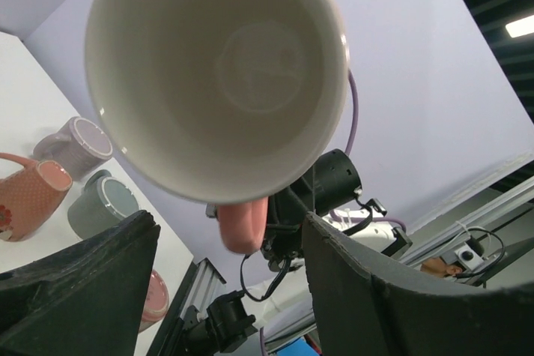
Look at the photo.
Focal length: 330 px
Is the orange mug at (20, 201)'s pixel column index in the image lower than the blue mug at (106, 202)'s? Return JSON.

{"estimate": "yes"}

If a sheet slid horizontally across the camera's lens and covered the blue mug at (106, 202) before the orange mug at (20, 201), which side did it come in from, right or left? Return JSON.

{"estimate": "right"}

